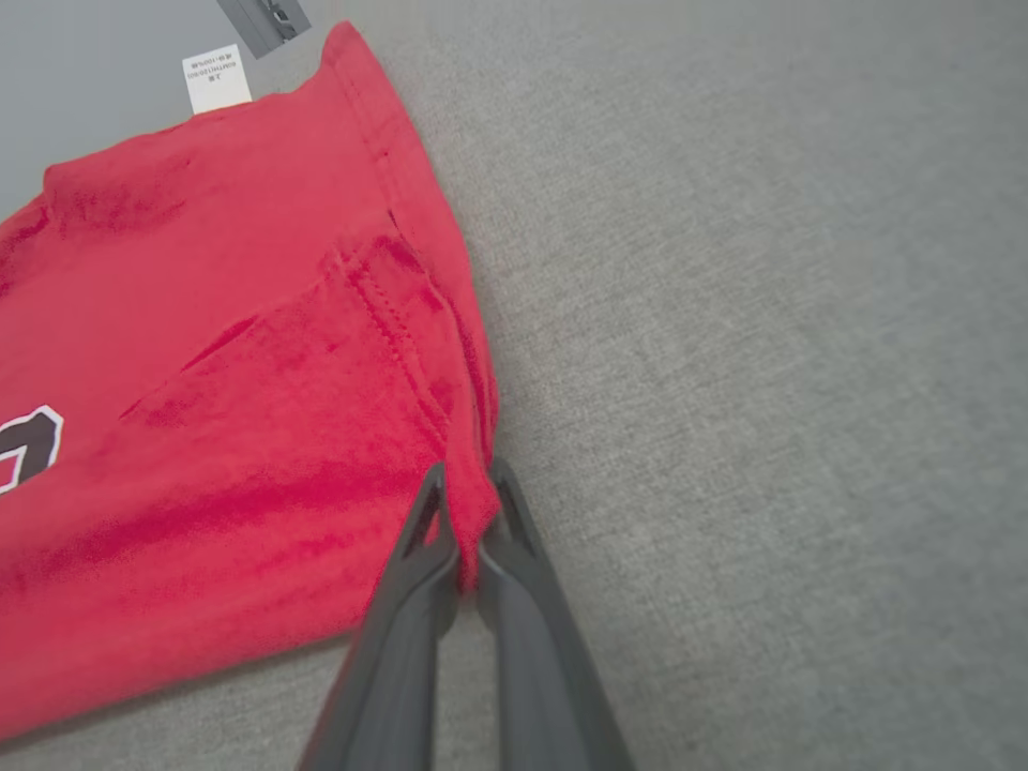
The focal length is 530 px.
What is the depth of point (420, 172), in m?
0.159
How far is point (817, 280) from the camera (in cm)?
10.6
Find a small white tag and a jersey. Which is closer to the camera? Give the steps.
Small white tag: at (216, 81), depth ~ 23.1 cm
Jersey: at (97, 488), depth ~ 13.8 cm
Depths: 13.8 < 23.1
Closer: jersey
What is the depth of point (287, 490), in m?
0.123
